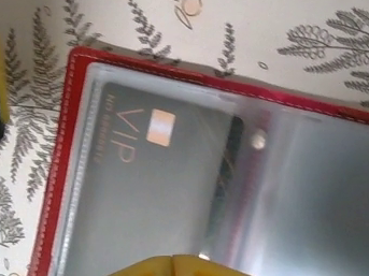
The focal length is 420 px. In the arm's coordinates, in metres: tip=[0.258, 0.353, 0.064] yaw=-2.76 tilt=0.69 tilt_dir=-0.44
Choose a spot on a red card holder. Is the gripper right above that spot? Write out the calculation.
Red card holder: pixel (52, 181)
Going straight down, the gripper lands at: (247, 229)
Gap right in the picture ≈ -0.084 m
Gap up in the picture ≈ 0.012 m
Picture right, in the arm's axes = (cos(yaw), sin(yaw)) = (cos(-2.76), sin(-2.76)) = (-0.928, -0.372)
Picture up, in the arm's axes = (-sin(yaw), cos(yaw)) = (0.372, -0.928)
Move = gap right × picture right + gap up × picture up = -0.084 × (-0.928, -0.372) + 0.012 × (0.372, -0.928) = (0.082, 0.020) m
Target = tip + move = (0.258, 0.353) + (0.082, 0.020) = (0.340, 0.373) m
Length of the move = √(0.082² + 0.020²) = 0.084 m
Lined up (within 0.02 m)? 0.084 ≥ 0.02, so no
